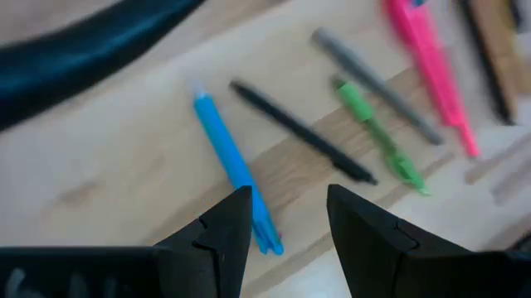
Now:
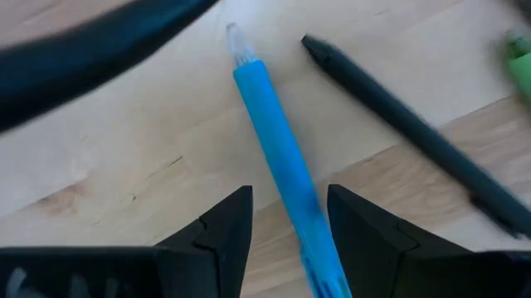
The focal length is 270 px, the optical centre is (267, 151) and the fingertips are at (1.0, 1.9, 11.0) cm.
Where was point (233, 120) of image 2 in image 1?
[193, 132]
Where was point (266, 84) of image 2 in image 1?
[213, 109]
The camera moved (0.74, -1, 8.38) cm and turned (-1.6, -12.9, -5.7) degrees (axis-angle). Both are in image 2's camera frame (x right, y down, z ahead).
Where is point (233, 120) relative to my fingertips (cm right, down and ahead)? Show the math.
Same point in image 1: (193, 132)
Lens distortion: small
Corrected for the turn = (193, 132) rotated by (1.6, 12.9, 5.7) degrees = (258, 121)
Parallax in x = 258 - 233 = 25 px
Pixels from centre = 258 - 267 = -9 px
Depth = (focal length * move right - pixels from centre * move ahead) / parallax = (270 * 0.74 - (-9) * 8.38) / 25 = (199.8 - (-75.42)) / 25 = 275.22 / 25 = 11.0 cm
Right of the camera = (x - centre x) * depth / focal length = (233 - 267) * 11.0 / 270 = -1.4 cm
Down from the camera = (y - centre y) * depth / focal length = (120 - 151) * 11.0 / 270 = -1.3 cm
From the fingertips = (right, down, depth) - fingertips = (-1.4, -1.3, 11.0) - (1.0, 1.9, 11.0) = (-2.4, -3.2, 0.0) cm
If I closed now, would that point be between the fingertips? no
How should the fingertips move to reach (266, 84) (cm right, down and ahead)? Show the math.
Same point in image 1: (213, 109)
Lens distortion: small
Corrected for the turn = (213, 109) rotated by (1.6, 12.9, 5.7) degrees = (279, 100)
Parallax in y = 100 - 84 = 16 px
Pixels from centre = 100 - 151 = -51 px
Depth = (focal length * move down - pixels from centre * move ahead) / parallax = (270 * (-1) - (-51) * 8.38) / 16 = (-270 - (-427.38)) / 16 = 157.38 / 16 = 9.8 cm
Right of the camera = (x - centre x) * depth / focal length = (266 - 267) * 9.8 / 270 = 0.0 cm
Down from the camera = (y - centre y) * depth / focal length = (84 - 151) * 9.8 / 270 = -2.4 cm
From the fingertips = (right, down, depth) - fingertips = (0.0, -2.4, 9.8) - (1.0, 1.9, 11.0) = (-1.0, -4.3, -1.2) cm
If I closed now, would that point be between the fingertips? no
